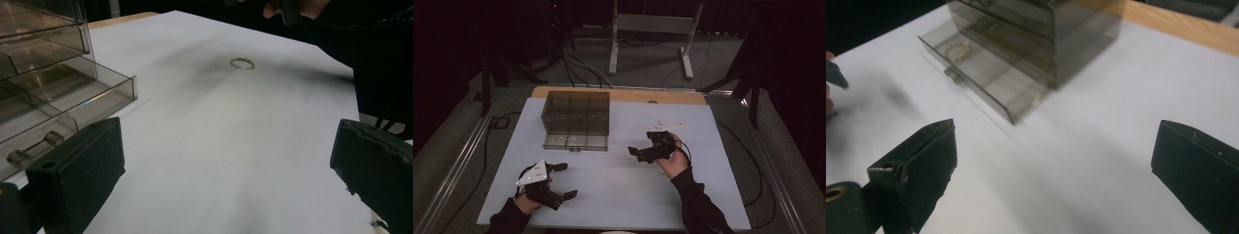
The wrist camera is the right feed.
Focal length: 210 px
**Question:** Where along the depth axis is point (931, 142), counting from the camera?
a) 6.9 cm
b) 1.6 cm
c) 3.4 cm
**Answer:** a

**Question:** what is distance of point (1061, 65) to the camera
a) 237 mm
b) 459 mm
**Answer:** a

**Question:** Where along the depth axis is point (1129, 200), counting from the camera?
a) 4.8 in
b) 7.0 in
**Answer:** b

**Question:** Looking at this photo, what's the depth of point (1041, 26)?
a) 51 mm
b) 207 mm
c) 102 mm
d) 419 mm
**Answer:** b

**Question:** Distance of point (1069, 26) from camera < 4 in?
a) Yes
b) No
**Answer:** b

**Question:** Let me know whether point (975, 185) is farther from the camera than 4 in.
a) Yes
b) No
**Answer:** a

